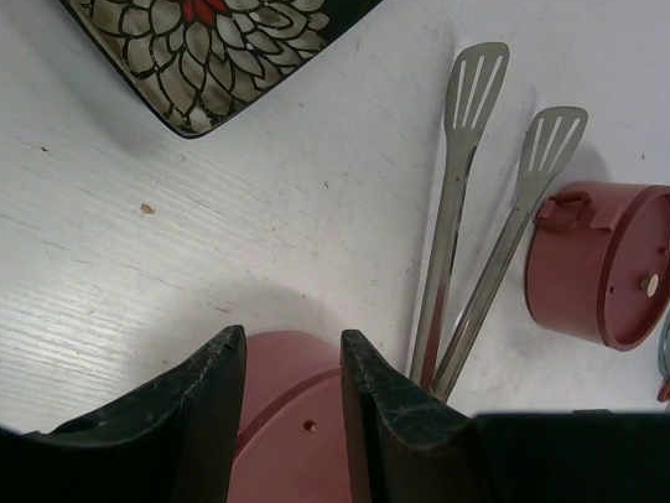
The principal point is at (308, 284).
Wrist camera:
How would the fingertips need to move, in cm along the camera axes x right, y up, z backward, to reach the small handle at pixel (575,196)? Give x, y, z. (22.7, 9.0, -25.2)
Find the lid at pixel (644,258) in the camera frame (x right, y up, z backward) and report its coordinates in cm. (29.7, 2.3, -42.5)
